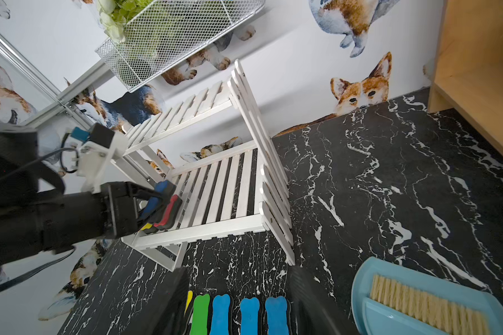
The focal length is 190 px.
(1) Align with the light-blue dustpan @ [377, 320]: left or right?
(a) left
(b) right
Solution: (b) right
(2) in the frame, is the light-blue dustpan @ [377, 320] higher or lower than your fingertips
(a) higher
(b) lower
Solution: (b) lower
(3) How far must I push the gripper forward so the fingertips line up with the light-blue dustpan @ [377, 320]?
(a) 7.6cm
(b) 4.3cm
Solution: (a) 7.6cm
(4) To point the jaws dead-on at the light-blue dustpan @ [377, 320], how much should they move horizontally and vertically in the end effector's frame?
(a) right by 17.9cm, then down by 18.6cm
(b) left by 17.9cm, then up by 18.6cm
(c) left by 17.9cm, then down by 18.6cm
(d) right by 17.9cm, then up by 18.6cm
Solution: (a) right by 17.9cm, then down by 18.6cm
